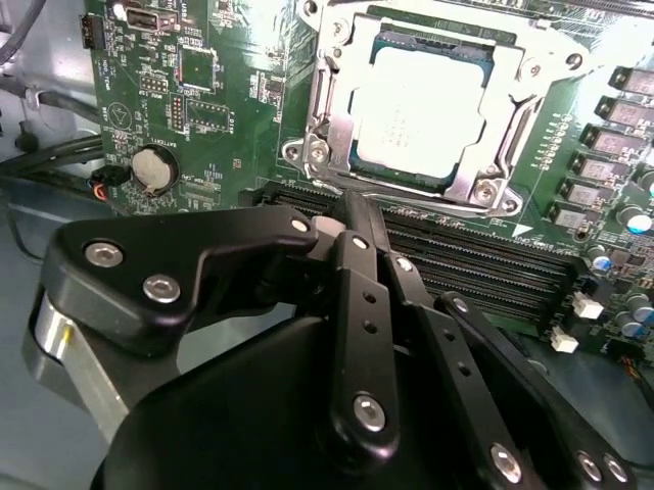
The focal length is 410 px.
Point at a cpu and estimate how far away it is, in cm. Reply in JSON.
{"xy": [418, 105], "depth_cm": 14.9}
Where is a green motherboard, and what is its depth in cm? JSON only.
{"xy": [220, 97], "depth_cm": 17.2}
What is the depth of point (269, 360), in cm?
7.3
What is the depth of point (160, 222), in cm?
8.7
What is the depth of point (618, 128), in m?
0.142
